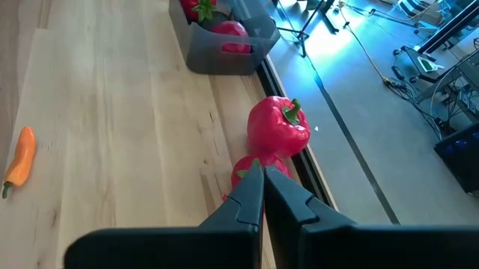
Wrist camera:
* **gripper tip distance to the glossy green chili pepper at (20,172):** Not visible
